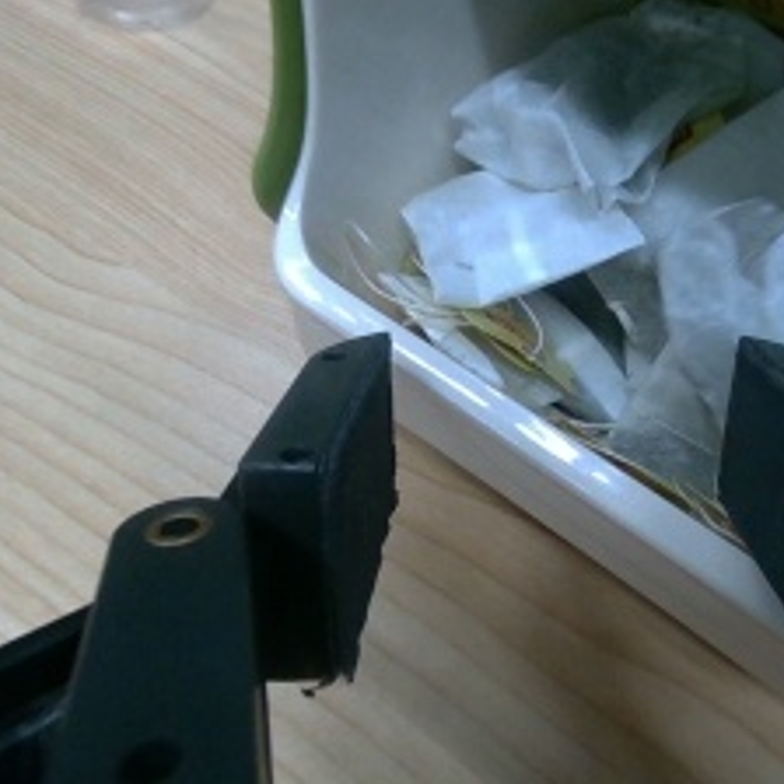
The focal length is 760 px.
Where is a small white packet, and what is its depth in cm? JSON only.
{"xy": [505, 236], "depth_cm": 13.8}
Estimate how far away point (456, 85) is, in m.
0.143
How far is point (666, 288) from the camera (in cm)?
12.4
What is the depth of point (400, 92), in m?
0.133
